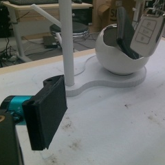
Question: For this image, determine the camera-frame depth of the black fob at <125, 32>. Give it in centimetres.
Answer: 29.2 centimetres

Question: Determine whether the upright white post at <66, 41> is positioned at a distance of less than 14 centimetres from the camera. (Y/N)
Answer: N

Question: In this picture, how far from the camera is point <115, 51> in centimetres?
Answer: 30.5 centimetres

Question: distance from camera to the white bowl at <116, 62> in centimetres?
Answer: 31.7 centimetres

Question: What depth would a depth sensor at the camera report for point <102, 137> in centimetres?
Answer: 23.0 centimetres

